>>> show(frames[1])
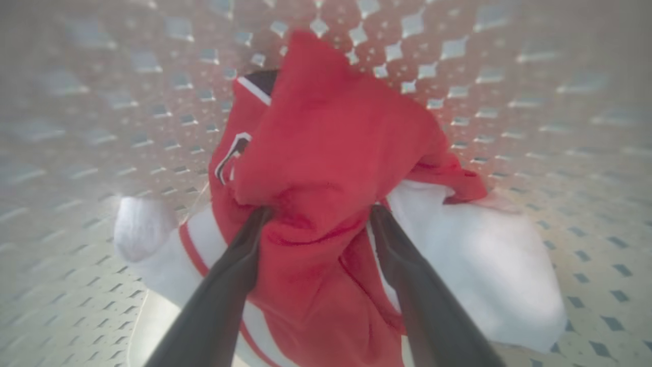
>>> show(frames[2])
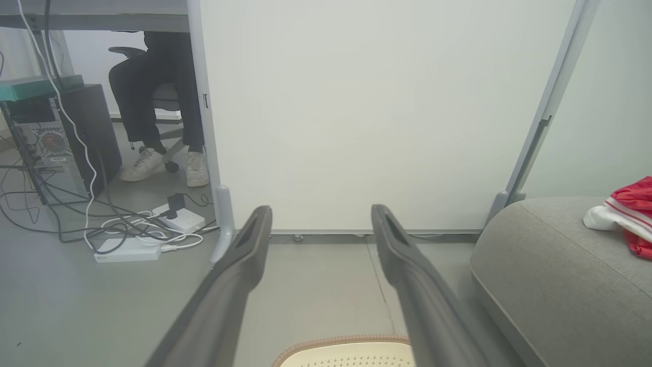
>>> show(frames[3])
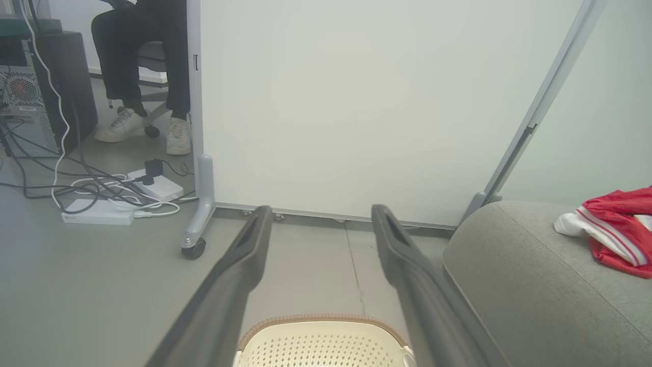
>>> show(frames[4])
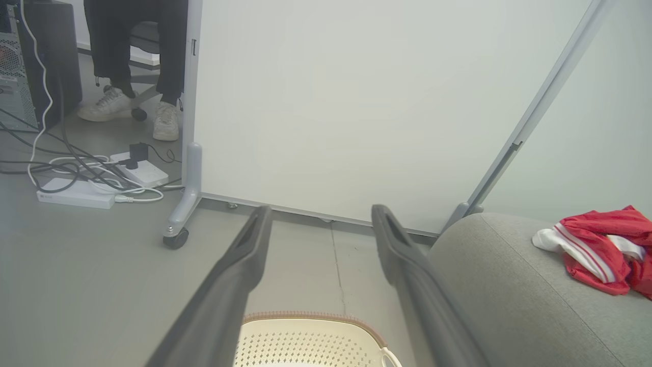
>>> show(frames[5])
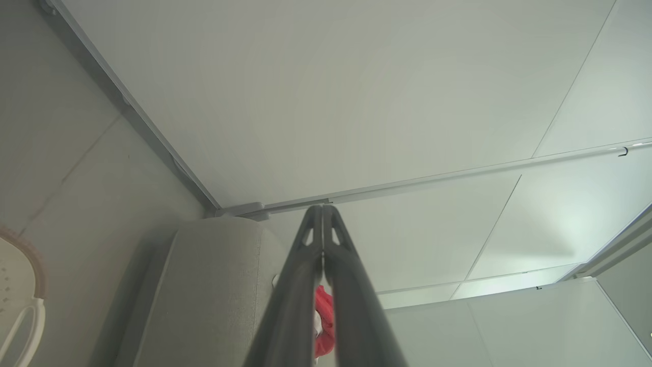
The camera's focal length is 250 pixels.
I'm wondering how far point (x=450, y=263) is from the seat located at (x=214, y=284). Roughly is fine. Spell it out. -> one thousand three hundred twenty-two millimetres
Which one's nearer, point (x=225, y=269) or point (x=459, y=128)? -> point (x=225, y=269)
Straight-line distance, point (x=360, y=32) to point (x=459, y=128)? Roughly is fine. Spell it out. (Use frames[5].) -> four hundred twenty-seven millimetres
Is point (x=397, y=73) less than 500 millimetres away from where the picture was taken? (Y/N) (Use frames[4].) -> N
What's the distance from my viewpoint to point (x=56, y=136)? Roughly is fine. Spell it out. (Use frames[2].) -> nine hundred fifty millimetres
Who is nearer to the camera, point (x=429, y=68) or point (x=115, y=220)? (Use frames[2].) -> point (x=429, y=68)
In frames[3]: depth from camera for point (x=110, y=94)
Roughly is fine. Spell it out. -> one thousand one hundred sixty-one millimetres
